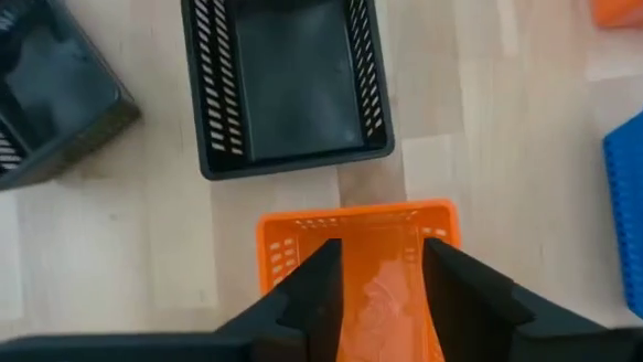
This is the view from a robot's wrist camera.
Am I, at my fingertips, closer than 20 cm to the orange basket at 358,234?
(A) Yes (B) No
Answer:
A
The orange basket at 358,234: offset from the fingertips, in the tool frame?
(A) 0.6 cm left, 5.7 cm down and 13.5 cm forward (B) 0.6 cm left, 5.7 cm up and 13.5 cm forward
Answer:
A
